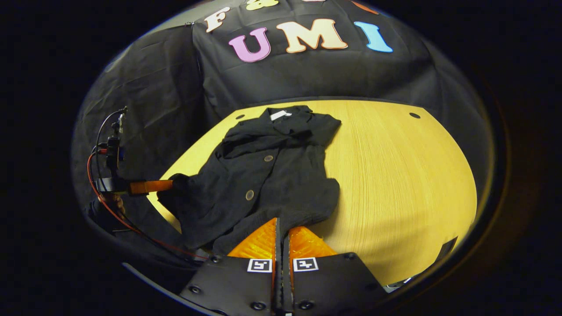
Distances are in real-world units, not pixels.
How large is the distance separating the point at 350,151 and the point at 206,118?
3.493ft

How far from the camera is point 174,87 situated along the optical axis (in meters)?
0.631

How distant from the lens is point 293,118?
1.600ft

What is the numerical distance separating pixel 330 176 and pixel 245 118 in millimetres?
577

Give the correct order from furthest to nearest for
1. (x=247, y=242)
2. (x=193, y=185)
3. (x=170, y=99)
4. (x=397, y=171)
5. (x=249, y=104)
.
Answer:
(x=249, y=104)
(x=170, y=99)
(x=193, y=185)
(x=397, y=171)
(x=247, y=242)

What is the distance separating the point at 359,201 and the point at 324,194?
0.063m

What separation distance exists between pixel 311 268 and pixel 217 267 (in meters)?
0.052

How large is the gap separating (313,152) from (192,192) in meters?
0.305

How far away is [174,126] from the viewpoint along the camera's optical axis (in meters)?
0.727

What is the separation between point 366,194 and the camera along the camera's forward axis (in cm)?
21.2

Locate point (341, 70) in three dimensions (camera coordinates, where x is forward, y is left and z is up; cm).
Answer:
(57.4, -36.4, 65.4)

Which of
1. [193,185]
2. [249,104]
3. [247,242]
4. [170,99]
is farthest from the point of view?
[249,104]

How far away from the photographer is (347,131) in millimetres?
367

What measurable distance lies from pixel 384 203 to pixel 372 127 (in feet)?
0.968

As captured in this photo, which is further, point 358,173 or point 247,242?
point 358,173

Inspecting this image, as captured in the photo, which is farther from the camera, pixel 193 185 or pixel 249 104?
pixel 249 104

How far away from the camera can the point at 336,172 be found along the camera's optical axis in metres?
0.270

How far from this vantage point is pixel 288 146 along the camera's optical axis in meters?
0.353

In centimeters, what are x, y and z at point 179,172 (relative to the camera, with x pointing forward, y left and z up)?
(42.8, 35.1, -0.2)

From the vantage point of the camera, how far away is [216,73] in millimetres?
788

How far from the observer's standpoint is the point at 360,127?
36.9 cm

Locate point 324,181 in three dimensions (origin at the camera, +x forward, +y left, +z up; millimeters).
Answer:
(244, -81, -18)

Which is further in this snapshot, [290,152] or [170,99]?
[170,99]
